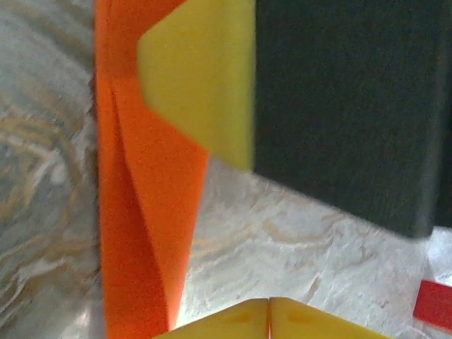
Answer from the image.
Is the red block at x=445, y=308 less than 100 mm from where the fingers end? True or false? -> false
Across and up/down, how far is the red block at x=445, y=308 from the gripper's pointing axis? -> right by 129 mm, down by 131 mm
